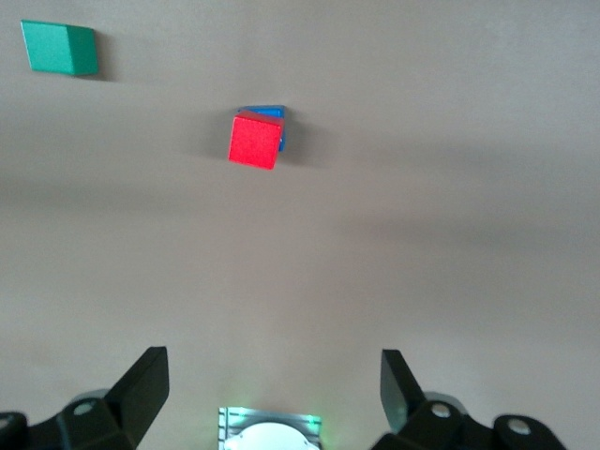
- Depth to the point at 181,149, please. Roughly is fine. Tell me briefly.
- About 48 centimeters from the camera.
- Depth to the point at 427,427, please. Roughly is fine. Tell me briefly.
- About 10 centimeters from the camera.
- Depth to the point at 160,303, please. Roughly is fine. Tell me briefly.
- About 59 centimeters from the camera.
